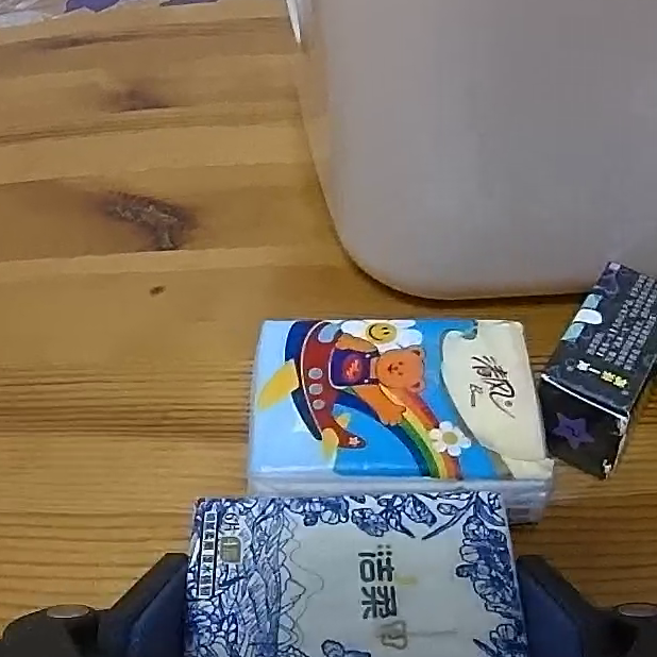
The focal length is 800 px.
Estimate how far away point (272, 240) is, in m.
0.25
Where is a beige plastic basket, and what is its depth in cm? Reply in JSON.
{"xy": [568, 31], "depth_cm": 15.2}
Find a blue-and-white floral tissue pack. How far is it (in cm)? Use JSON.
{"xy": [337, 617], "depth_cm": 13.3}
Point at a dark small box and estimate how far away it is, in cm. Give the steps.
Location: (597, 376)
Edges: (558, 346), (647, 387)
Apparent size = √((647 - 558)² + (387 - 346)²) = 98 px
True size ≈ 2.3 cm
Distance from the camera = focal length · true size / apparent size = 800 · 2.3 / 98 = 18.8 cm
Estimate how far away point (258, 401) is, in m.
0.17
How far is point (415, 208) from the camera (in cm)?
19.4
